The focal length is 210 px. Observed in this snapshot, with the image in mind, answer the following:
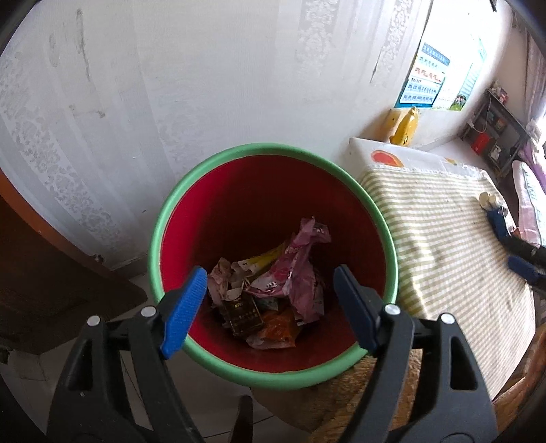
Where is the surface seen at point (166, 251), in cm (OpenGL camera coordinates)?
(-10.5, -3.7, -19.1)

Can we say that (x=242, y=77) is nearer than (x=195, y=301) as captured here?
No

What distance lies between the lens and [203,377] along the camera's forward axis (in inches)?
18.68

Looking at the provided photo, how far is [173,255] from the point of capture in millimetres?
207

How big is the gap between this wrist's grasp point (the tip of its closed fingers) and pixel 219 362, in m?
0.08

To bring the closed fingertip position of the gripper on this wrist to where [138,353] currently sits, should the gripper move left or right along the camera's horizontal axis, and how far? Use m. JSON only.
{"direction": "left", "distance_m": 0.043}

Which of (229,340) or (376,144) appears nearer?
(229,340)

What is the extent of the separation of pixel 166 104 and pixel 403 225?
1.289 feet

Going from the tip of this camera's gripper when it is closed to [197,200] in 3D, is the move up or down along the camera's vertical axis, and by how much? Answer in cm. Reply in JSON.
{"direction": "up", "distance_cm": 5.1}

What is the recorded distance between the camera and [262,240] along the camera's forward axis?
36.1cm

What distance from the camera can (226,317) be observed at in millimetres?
280

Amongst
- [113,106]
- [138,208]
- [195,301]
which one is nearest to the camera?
[195,301]

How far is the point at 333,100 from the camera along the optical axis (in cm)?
44.0

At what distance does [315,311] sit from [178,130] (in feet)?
1.25

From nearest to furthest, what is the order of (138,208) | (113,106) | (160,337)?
(160,337) → (113,106) → (138,208)

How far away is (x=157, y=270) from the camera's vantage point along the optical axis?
6.47 inches

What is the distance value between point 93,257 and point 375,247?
26.33 inches

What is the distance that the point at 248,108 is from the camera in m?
0.36

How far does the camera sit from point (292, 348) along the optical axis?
249 mm

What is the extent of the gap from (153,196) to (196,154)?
0.467 ft

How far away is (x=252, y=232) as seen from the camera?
1.142 feet

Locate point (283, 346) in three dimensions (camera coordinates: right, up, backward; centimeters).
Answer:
(1.8, -18.8, -25.9)

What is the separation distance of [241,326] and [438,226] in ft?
1.09

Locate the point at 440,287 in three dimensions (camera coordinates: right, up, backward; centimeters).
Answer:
(21.8, -9.3, -19.2)

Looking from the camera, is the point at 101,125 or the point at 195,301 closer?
the point at 195,301

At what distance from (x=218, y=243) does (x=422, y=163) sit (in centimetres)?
40.6

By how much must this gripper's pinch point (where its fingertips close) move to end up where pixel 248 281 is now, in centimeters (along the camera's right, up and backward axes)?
(-3.4, -7.1, -18.7)
